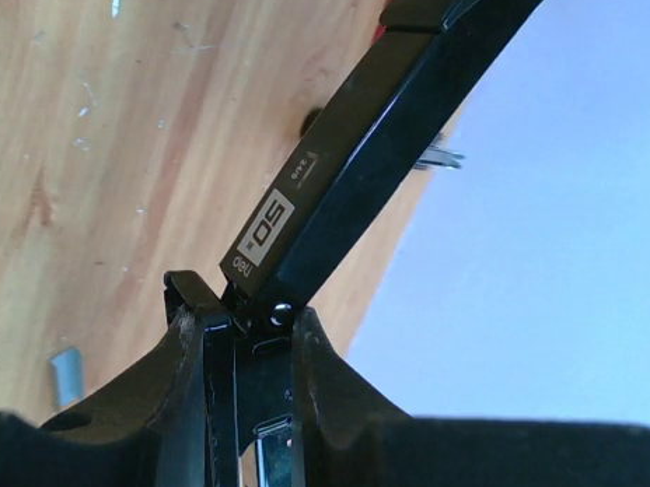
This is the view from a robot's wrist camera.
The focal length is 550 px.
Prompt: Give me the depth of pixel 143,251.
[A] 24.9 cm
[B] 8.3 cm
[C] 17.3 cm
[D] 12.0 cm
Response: [A]

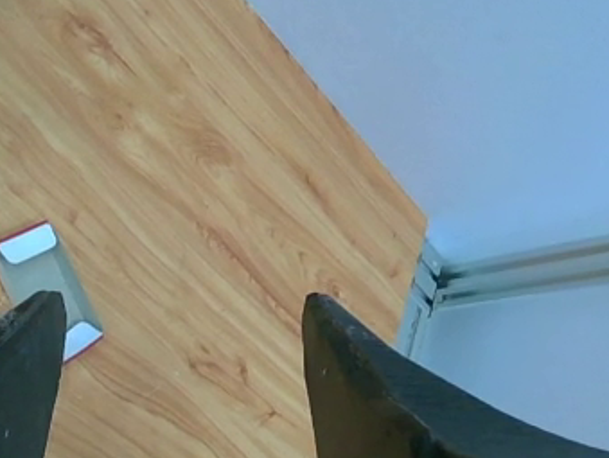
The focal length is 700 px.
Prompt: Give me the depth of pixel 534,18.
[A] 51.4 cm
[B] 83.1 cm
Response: [A]

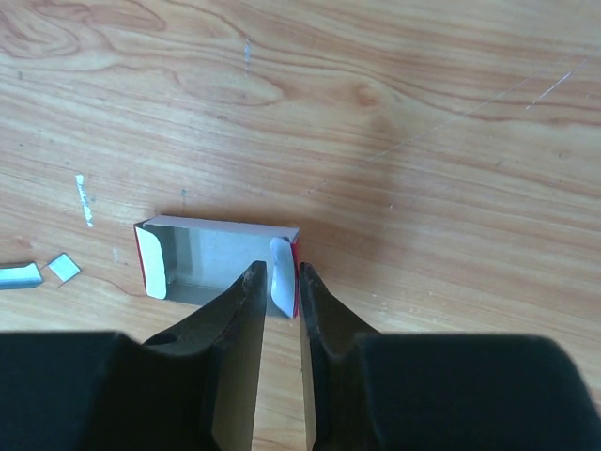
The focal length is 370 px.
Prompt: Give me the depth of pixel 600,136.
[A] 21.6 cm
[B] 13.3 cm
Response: [B]

